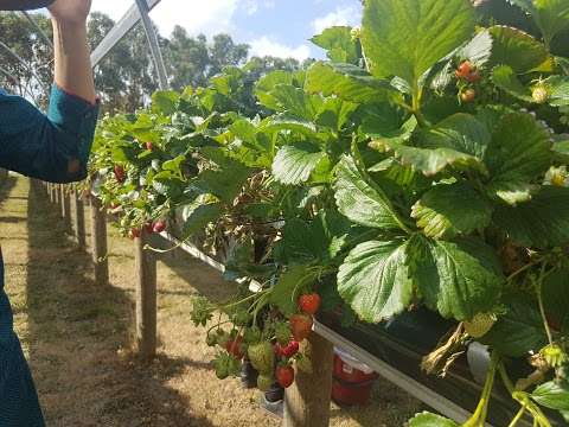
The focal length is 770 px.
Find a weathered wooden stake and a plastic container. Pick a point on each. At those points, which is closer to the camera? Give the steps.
Weathered wooden stake: at (146, 299), depth ≈ 405.2 cm
Plastic container: at (351, 380), depth ≈ 358.8 cm
Comparison: 358.8 < 405.2
Closer to the camera: plastic container
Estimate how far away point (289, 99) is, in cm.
176.6
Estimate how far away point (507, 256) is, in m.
1.67
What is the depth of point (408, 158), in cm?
155.9
